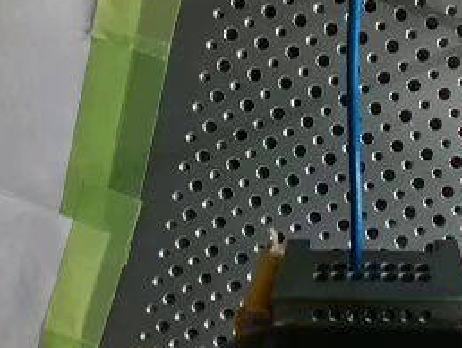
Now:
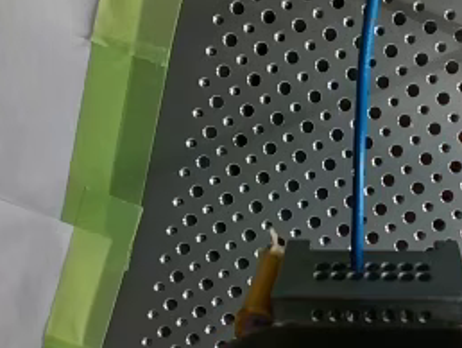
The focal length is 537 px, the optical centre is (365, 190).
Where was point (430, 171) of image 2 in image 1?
[431, 166]
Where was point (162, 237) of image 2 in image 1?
[161, 231]
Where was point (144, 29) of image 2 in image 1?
[144, 22]
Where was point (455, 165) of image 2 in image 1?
[456, 161]
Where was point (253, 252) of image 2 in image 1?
[252, 246]
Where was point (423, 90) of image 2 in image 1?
[424, 85]
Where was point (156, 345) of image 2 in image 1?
[155, 339]
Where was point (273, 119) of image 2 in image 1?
[273, 114]
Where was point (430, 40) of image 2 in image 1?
[432, 35]
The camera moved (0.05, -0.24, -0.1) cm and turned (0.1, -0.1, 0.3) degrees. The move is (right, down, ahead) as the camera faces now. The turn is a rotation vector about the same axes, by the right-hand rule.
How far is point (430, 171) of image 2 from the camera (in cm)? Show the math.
Same point in image 1: (431, 166)
Lens distortion: small
Corrected for the turn = (431, 166) rotated by (-0.1, 0.1, -0.3) degrees = (432, 167)
Disparity in y = 167 - 171 = -4 px, too small to triangulate
Depth ~ 35.2 cm
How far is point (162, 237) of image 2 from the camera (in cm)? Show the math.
Same point in image 1: (161, 231)
Lens distortion: small
Corrected for the turn = (161, 231) rotated by (-0.1, 0.1, -0.3) degrees = (162, 233)
Disparity in y = 233 - 237 = -4 px, too small to triangulate
Depth ~ 36.1 cm
